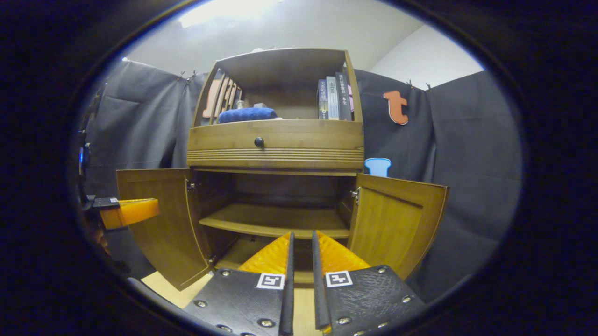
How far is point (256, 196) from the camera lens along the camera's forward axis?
27.94 inches

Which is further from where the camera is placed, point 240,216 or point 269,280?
point 240,216

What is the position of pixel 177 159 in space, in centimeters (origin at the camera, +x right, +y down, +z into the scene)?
(-74.3, -7.5, 66.7)

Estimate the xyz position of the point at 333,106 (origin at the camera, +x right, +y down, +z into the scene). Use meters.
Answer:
(0.120, -0.265, 0.483)

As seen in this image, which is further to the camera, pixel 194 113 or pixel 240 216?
pixel 240 216

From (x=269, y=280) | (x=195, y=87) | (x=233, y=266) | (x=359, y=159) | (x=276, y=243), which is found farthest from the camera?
(x=195, y=87)

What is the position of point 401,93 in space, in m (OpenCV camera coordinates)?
(0.732, -0.637, 0.752)

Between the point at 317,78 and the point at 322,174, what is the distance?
2.058 feet

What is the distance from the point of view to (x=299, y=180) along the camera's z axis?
27.69 inches

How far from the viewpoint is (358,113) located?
400 mm

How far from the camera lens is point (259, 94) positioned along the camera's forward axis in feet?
2.431

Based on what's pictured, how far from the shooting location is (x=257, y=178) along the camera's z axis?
2.328 feet

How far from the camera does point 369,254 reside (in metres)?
0.261

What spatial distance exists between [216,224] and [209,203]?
11.9 centimetres

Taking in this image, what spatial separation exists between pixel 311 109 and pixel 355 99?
1.170 ft

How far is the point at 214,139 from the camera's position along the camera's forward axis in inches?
14.85

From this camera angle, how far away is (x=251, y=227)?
44.5 centimetres

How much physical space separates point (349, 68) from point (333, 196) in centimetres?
64.1

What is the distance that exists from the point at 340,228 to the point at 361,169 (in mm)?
246

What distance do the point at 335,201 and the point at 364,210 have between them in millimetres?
356

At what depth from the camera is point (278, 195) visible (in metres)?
0.707

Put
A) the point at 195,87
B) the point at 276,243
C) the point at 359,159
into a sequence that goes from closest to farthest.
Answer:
the point at 276,243 < the point at 359,159 < the point at 195,87

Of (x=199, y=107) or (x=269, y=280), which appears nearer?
(x=269, y=280)
